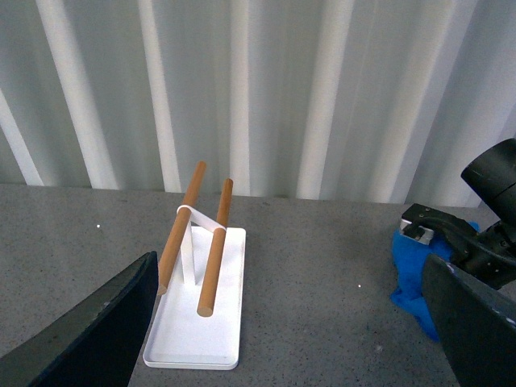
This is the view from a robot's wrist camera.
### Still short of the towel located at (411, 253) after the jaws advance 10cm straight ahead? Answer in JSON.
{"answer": true}

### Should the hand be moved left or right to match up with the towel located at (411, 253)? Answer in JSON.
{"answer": "right"}

